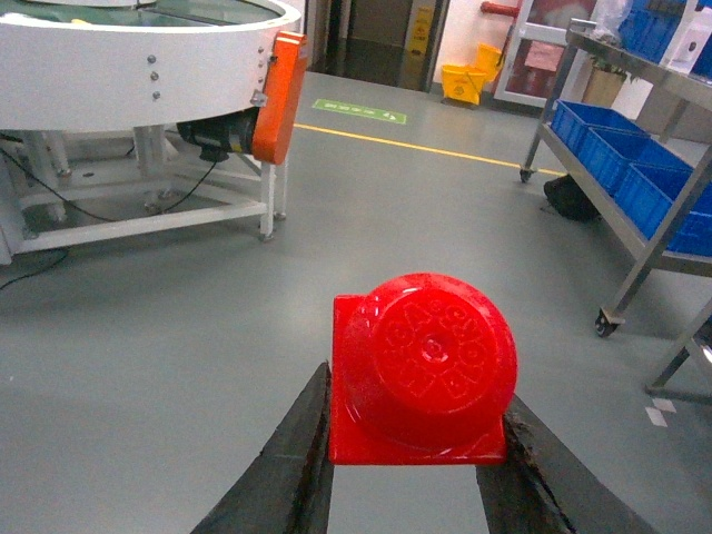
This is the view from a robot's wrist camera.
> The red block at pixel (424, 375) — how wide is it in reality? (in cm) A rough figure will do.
3 cm
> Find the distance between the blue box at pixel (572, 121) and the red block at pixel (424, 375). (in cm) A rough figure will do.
260 cm
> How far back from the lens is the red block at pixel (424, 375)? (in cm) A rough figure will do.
7 cm
